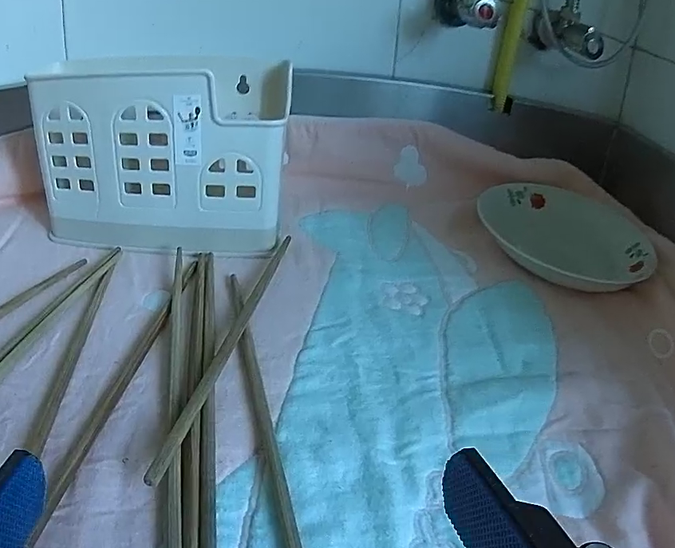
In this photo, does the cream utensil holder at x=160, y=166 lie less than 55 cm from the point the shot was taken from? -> Yes.
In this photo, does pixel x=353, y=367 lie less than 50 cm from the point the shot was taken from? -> Yes.
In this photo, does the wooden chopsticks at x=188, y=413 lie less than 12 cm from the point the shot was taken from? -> No.
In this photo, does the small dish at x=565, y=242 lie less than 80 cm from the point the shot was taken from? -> Yes.
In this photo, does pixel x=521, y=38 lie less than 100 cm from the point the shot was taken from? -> Yes.
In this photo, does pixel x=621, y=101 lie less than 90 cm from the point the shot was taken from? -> Yes.
